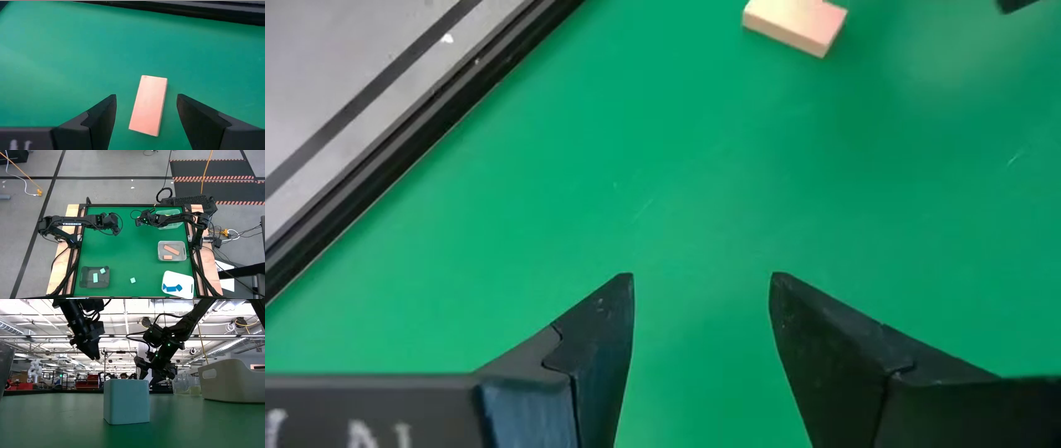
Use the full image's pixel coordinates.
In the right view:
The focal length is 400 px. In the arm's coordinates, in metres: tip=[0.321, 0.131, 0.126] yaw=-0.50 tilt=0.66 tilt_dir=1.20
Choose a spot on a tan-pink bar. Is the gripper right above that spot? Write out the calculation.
Tan-pink bar: pixel (795, 25)
Where the gripper would land: (706, 328)
Error right in the picture ≈ 0.063 m
Error up in the picture ≈ 0.191 m
Picture right, in the arm's axes = (cos(yaw), sin(yaw)) = (cos(-0.50), sin(-0.50)) = (0.878, -0.479)
Picture up, in the arm's axes = (-sin(yaw), cos(yaw)) = (0.479, 0.878)
Move = error right * picture right + error up * picture up = 0.063 * (0.878, -0.479) + 0.191 * (0.479, 0.878) = (0.147, 0.138) m
New position = tip + move = (0.321, 0.131) + (0.147, 0.138) = (0.468, 0.269) m
Length of the move = sqrt(0.147^2 + 0.138^2) = 0.202 m
Lined up (within 0.02 m)? 0.202 >= 0.02, so no
